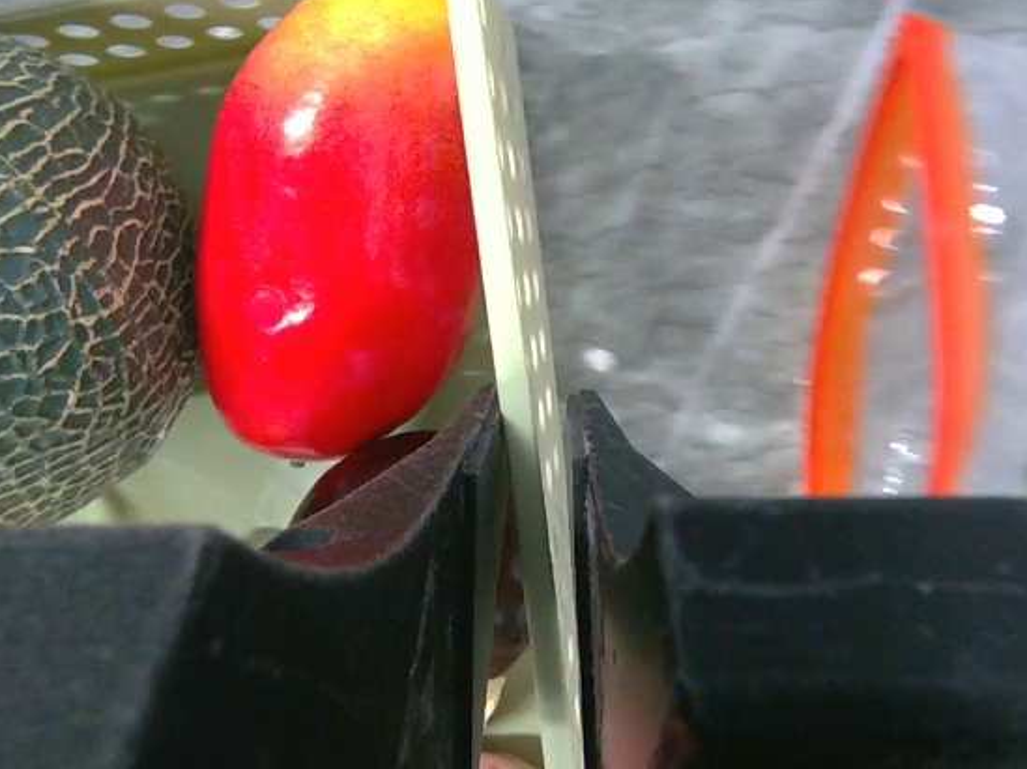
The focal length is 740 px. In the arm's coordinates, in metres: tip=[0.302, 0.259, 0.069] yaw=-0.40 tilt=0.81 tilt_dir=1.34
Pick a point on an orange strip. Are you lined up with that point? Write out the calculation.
Orange strip: at (960, 302)
Going straight down, the gripper lands at: (552, 397)
Offset right in the image ≈ 0.078 m
Offset up in the image ≈ 0.020 m
Image right, in the arm's axes = (cos(yaw), sin(yaw)) = (cos(-0.40), sin(-0.40)) = (0.921, -0.389)
Image up, in the arm's axes = (-sin(yaw), cos(yaw)) = (0.389, 0.921)
Move = offset right × image right + offset up × image up = 0.078 × (0.921, -0.389) + 0.020 × (0.389, 0.921) = (0.080, -0.012) m
New position = tip + move = (0.302, 0.259) + (0.080, -0.012) = (0.382, 0.247) m
Length of the move = √(0.080² + (-0.012)²) = 0.081 m
Lined up (within 0.02 m)? 0.081 ≥ 0.02, so no
